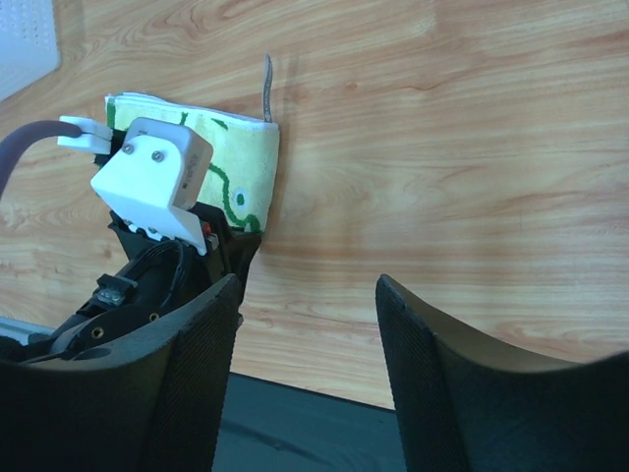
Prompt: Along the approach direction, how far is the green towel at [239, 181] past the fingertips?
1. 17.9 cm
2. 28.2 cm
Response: 1

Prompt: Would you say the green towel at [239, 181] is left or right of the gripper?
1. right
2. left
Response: 2

